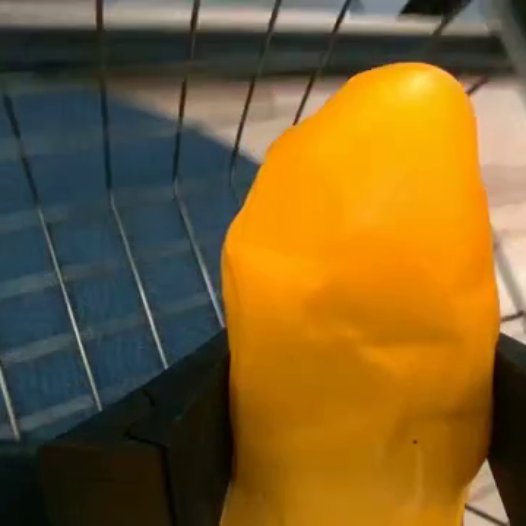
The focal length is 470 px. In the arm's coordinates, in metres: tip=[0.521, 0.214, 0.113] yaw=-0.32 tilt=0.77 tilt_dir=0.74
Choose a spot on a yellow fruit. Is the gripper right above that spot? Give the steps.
Yellow fruit: at (361, 298)
Going straight down, the gripper lands at: (348, 350)
Offset right in the picture ≈ -0.016 m, ignoring height (the point only appears right of the landing spot because of the viewpoint)
Offset up in the picture ≈ 0.003 m
Picture right, in the arm's axes = (cos(yaw), sin(yaw)) = (cos(-0.32), sin(-0.32)) = (0.949, -0.315)
Picture up, in the arm's axes = (-sin(yaw), cos(yaw)) = (0.315, 0.949)
Move = offset right × picture right + offset up × picture up = -0.016 × (0.949, -0.315) + 0.003 × (0.315, 0.949) = (-0.014, 0.008) m
Target = tip + move = (0.521, 0.214) + (-0.014, 0.008) = (0.507, 0.222) m
Distance to move = √((-0.014)² + 0.008²) = 0.016 m
Lined up (within 0.02 m)? 0.016 < 0.02, so yes
